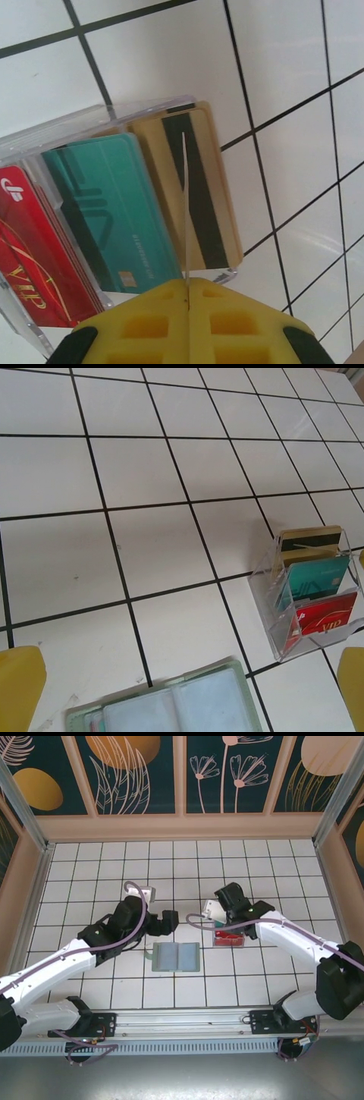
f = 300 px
relative position of the card holder at pixel [173, 709] wrt fingertips in gripper coords
Measure in m. Reply in plain English. -> To touch the card holder at pixel [173, 709], the robot must shift its gripper 0.013 metres left, 0.160 metres down and 0.098 metres forward.
